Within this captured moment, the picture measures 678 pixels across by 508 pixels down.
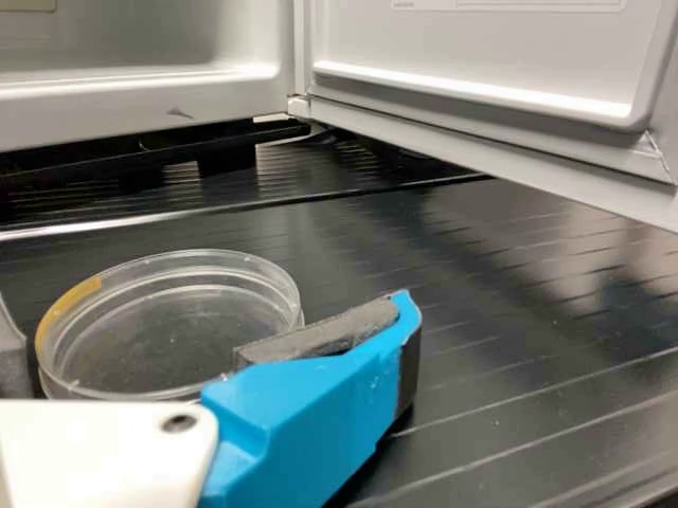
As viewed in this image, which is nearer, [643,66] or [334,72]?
[643,66]

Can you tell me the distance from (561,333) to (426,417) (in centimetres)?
8.0

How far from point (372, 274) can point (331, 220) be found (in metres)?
0.075

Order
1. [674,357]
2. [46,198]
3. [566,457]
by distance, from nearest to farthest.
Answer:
[566,457]
[674,357]
[46,198]

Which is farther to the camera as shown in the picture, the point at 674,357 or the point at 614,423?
the point at 674,357

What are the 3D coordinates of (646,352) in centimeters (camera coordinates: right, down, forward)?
(12.5, 4.1, 19.2)

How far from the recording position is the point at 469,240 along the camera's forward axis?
0.287 m

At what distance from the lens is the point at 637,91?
0.643ft

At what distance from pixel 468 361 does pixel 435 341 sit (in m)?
0.016

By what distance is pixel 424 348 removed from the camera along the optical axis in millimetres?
194

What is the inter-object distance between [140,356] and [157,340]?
10 millimetres

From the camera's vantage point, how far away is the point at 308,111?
0.439m

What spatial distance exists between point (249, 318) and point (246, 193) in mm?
174

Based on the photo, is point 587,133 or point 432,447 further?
point 587,133

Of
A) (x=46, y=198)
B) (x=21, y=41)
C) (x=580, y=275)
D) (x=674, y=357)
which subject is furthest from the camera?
(x=21, y=41)

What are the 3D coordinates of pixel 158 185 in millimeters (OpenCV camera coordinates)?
(-138, -51, 373)

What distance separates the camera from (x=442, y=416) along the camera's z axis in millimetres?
161

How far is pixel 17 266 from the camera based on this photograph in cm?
25.3

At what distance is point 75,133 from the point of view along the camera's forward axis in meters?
0.323

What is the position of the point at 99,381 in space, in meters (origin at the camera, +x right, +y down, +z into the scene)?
(-0.085, 0.047, 0.172)

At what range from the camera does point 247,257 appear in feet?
0.728

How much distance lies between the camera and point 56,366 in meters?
0.168

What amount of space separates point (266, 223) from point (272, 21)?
0.214m
